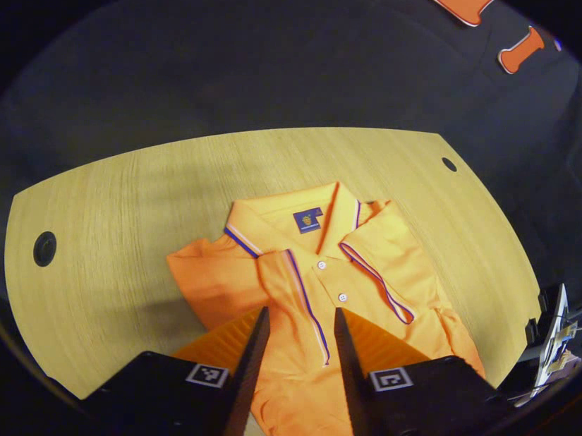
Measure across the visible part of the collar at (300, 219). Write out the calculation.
Physical size ≈ 16.9 cm
Edges: (228, 218), (357, 221)
Apparent size = sqrt((357 - 228)^2 + (221 - 218)^2) = 129 px
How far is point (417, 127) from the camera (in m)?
0.50
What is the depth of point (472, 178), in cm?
51.2
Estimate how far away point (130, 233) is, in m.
0.22
